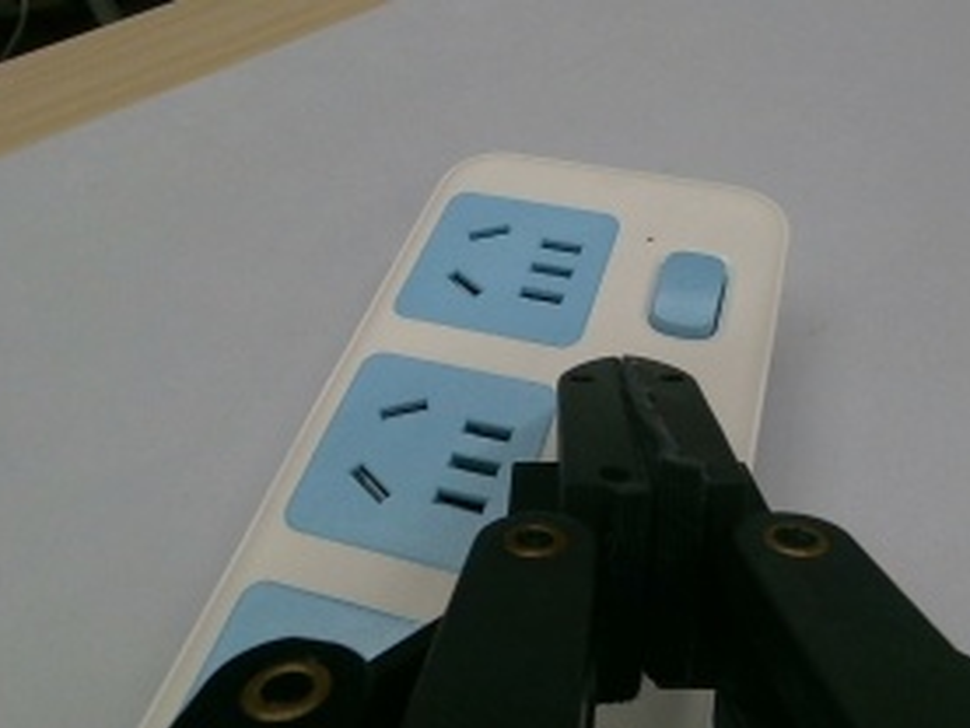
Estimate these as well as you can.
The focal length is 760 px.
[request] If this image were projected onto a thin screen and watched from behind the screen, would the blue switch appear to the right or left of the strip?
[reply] left
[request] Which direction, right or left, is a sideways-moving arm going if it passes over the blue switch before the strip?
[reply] left
